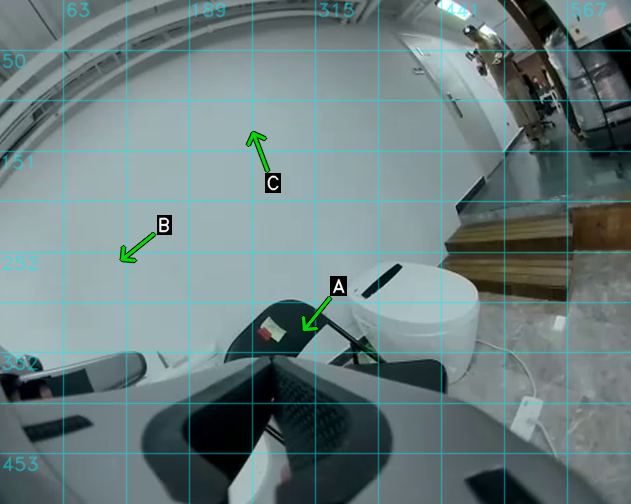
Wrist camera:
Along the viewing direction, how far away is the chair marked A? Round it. approx. 28 inches
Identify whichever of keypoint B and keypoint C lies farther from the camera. keypoint C
